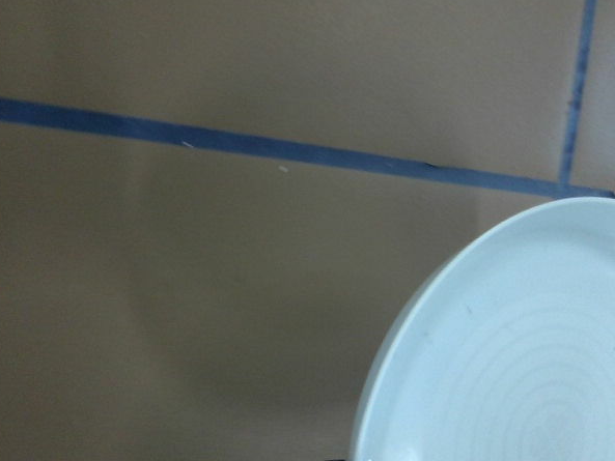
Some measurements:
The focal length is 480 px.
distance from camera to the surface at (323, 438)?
approx. 26.1cm
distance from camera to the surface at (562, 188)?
approx. 30.4cm
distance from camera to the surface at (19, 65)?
approx. 20.2cm
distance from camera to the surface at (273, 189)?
approx. 24.2cm
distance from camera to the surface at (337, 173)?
approx. 25.2cm
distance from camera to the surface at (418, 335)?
approx. 16.7cm
